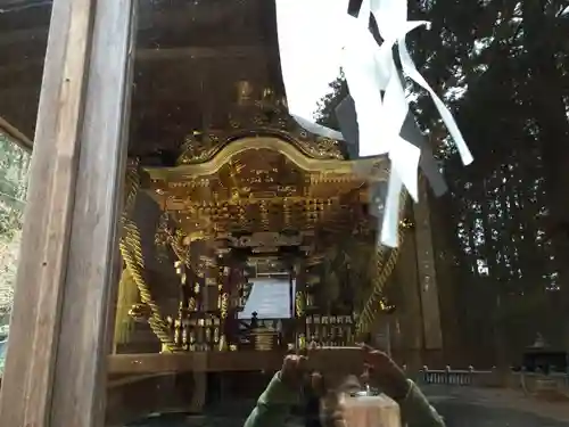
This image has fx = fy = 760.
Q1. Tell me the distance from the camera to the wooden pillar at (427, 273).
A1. 3.94 metres

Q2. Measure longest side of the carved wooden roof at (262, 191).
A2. 1.38 metres

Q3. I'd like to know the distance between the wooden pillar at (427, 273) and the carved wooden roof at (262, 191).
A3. 1.15 metres

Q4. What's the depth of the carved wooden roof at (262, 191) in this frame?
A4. 4.53 metres

